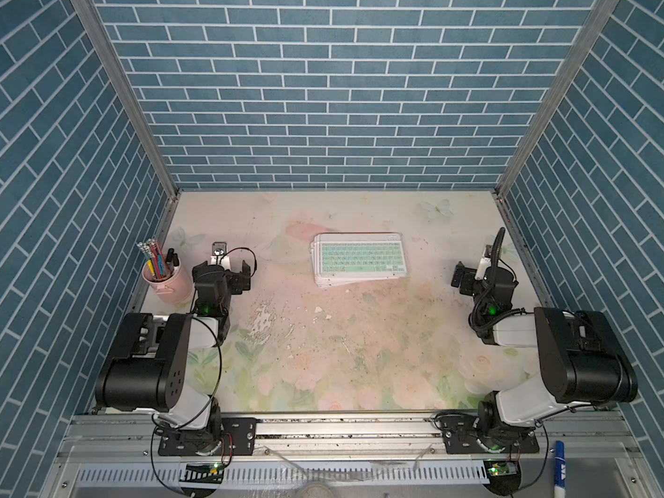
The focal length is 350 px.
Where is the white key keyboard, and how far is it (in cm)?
(321, 282), 98.6 cm
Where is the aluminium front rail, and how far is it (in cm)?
(600, 437), 77.3 cm
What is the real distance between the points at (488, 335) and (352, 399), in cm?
33.8
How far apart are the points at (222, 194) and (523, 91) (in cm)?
100.7
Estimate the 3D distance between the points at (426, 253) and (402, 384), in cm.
40.8
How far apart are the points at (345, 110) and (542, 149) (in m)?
0.624
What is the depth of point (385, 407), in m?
0.796
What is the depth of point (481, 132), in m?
1.091
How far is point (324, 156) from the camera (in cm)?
116.3
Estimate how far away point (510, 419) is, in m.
0.625
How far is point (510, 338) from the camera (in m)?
0.648
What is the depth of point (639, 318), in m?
0.729
